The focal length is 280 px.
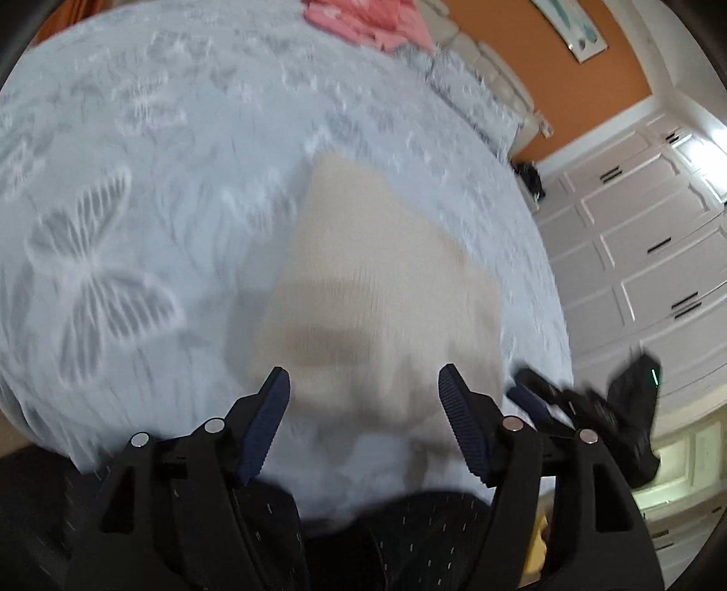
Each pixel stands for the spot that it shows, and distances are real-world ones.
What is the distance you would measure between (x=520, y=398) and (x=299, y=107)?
0.429 metres

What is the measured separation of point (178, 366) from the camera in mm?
133

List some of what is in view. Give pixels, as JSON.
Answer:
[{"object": "pink garment", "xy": [368, 22]}]

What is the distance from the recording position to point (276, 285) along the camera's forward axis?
19.2 centimetres

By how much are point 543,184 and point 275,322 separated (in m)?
2.693

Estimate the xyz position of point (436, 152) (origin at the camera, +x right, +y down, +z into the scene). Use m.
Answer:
(0.170, -0.331, 0.566)

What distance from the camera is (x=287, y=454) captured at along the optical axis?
15.6 centimetres

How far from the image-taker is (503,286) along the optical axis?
1.617ft

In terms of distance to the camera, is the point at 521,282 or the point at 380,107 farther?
the point at 521,282

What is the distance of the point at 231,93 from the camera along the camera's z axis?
9.27 inches

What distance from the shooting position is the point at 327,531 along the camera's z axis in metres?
0.148

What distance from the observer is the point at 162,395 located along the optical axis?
12.2cm

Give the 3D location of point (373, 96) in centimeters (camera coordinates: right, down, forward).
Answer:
(2.3, -42.7, 48.6)

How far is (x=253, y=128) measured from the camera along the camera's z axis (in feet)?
0.778

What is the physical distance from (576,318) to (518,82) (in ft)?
5.430

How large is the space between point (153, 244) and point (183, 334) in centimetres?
6.5

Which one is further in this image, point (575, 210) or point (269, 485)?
point (575, 210)
